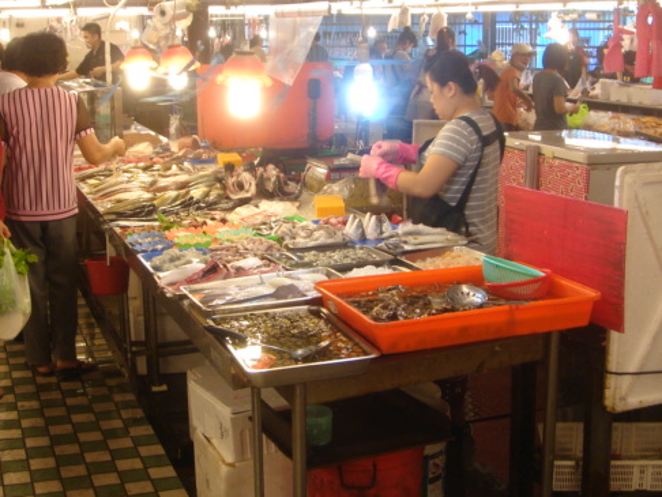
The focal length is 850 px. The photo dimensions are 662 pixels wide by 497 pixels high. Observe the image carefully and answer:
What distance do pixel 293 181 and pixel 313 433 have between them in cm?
313

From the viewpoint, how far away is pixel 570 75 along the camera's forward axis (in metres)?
13.1

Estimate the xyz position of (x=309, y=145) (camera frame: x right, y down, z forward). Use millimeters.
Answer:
(-202, -987, 8103)

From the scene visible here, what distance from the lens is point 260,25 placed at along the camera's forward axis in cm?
1644

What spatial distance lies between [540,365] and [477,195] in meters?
0.98

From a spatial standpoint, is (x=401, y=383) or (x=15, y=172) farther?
(x=15, y=172)

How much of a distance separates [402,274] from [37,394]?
2.83 metres

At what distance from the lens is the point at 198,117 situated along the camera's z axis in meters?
8.15

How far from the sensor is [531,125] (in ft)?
35.9

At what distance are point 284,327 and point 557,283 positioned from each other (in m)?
1.07

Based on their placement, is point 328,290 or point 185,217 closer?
point 328,290

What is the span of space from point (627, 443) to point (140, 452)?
244 centimetres

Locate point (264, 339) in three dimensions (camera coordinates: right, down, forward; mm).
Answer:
(-235, 324, 3034)

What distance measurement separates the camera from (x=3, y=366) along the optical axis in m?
5.69

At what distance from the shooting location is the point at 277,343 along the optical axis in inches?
118

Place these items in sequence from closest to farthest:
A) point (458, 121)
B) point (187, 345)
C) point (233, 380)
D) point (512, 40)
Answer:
1. point (233, 380)
2. point (458, 121)
3. point (187, 345)
4. point (512, 40)

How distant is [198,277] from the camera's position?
3889 millimetres

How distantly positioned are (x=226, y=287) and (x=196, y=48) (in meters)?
4.78

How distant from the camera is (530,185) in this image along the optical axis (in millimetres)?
6258

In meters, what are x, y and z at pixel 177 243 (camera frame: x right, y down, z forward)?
(-0.84, -0.03, 4.67)

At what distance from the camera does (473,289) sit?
322cm

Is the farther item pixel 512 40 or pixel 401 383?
pixel 512 40

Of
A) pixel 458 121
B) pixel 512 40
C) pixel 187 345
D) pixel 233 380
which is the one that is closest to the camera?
pixel 233 380
